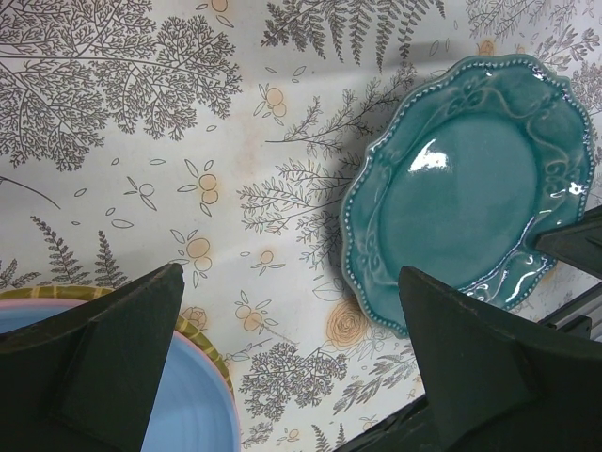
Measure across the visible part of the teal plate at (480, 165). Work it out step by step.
Physical size ≈ 19.8 cm
Opposite edges: (387, 327), (544, 67)
Apparent size = √((544 − 387)² + (327 − 67)²) = 304 px
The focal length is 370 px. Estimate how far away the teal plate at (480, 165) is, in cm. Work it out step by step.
Depth = focal length × physical size ÷ apparent size = 370 × 19.8 ÷ 304 = 24.1 cm
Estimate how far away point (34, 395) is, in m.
0.065
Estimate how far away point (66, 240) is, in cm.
17.3
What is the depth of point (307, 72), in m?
0.213
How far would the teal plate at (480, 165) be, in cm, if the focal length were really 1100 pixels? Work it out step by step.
Depth = focal length × physical size ÷ apparent size = 1100 × 19.8 ÷ 304 = 71.6 cm
